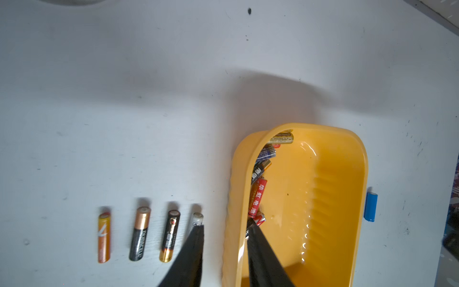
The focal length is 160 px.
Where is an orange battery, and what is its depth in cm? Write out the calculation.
Pixel: (104, 217)
Edges: (103, 262), (104, 212)
Size in pixels = sqrt((104 - 103)^2 + (262 - 212)^2) = 50 px
Actual size: about 4.6 cm
Distance from the camera = focal length * actual size / size in pixels = 160 * 4.6 / 50 = 14.7 cm
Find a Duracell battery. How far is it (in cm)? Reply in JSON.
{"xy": [142, 216], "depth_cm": 16.2}
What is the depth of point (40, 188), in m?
0.143
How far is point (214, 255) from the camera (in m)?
0.207
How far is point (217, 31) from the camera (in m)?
0.183
